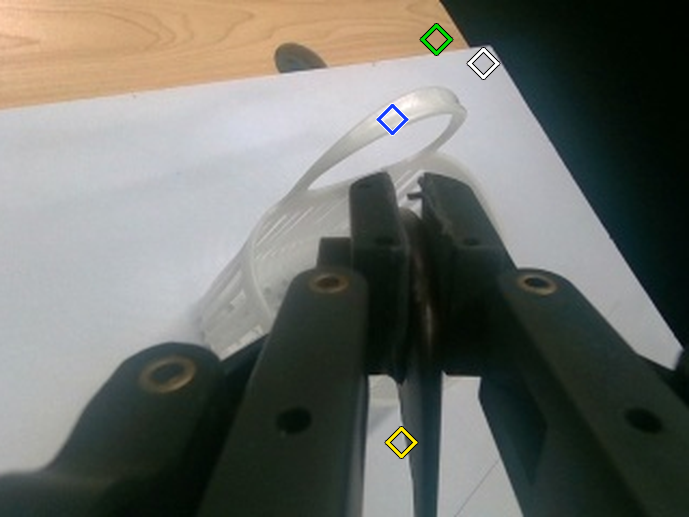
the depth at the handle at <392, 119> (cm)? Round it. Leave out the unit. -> 15
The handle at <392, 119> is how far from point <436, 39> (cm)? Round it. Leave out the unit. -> 39
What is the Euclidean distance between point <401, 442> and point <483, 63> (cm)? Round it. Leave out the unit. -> 39
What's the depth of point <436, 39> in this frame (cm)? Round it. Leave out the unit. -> 49
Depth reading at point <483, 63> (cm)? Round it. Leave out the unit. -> 48
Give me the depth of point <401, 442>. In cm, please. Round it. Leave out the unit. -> 27
